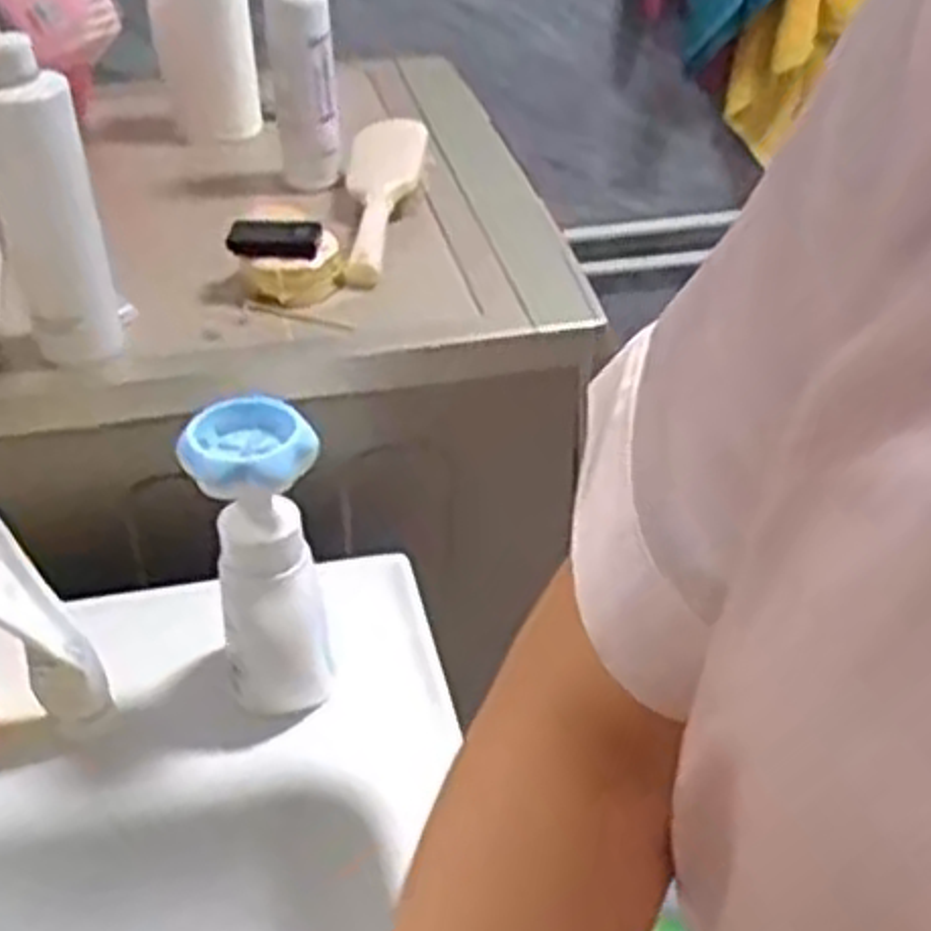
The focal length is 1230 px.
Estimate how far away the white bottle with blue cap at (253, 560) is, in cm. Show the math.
Endpoints: (232, 398), (313, 711)
Actual span ≈ 18.7 cm
Span in the image = √((313 − 232)² + (711 − 398)²) = 323 px
Depth = focal length × actual span / span in the image = 1230 × 18.7 / 323 = 71.2 cm
